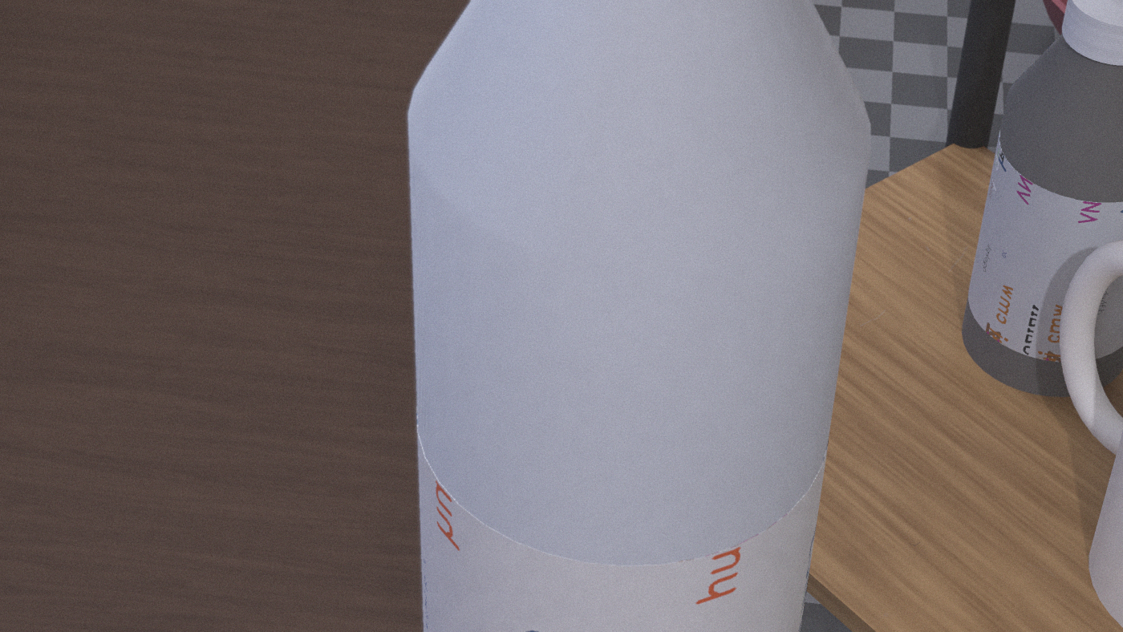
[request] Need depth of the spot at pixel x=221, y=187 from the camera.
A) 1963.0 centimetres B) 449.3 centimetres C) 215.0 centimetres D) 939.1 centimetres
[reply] C
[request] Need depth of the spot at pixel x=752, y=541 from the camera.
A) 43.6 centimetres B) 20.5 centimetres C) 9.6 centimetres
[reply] A
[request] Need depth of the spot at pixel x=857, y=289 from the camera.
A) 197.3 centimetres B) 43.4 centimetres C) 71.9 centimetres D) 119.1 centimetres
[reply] C
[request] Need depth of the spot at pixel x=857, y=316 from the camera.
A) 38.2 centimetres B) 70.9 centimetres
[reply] B
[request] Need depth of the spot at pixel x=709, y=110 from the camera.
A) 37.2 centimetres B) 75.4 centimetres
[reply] A
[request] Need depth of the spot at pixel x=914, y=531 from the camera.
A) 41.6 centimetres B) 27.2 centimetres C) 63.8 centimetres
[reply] C
